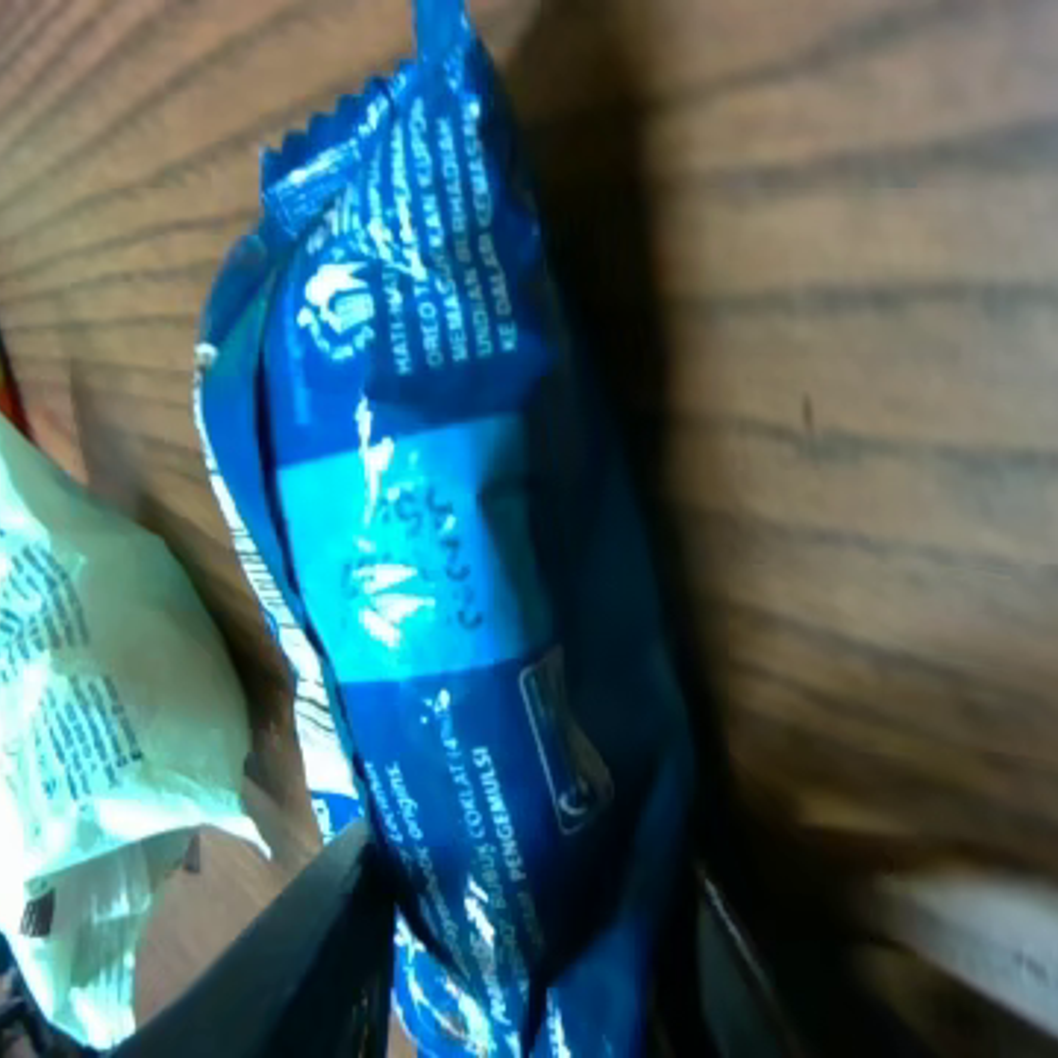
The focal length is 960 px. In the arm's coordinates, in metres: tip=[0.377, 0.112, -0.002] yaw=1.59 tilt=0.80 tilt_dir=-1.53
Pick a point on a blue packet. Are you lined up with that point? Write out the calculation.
Blue packet: pixel (407, 430)
Going straight down, the gripper lands at: (530, 874)
Offset right in the image ~ 0.000 m
Offset up in the image ~ 0.049 m
Image right, in the arm's axes = (cos(yaw), sin(yaw)) = (cos(1.59), sin(1.59)) = (-0.019, 1.000)
Image up, in the arm's axes = (-sin(yaw), cos(yaw)) = (-1.000, -0.019)
Move = offset right * image right + offset up * image up = 0.000 * (-0.019, 1.000) + 0.049 * (-1.000, -0.019) = (-0.049, -0.001) m
Goal = tip + move = (0.377, 0.112) + (-0.049, -0.001) = (0.328, 0.111) m
Length of the move = sqrt((-0.049)**2 + (-0.001)**2) = 0.049 m
Lined up (within 0.02 m)? 0.049 >= 0.02, so no
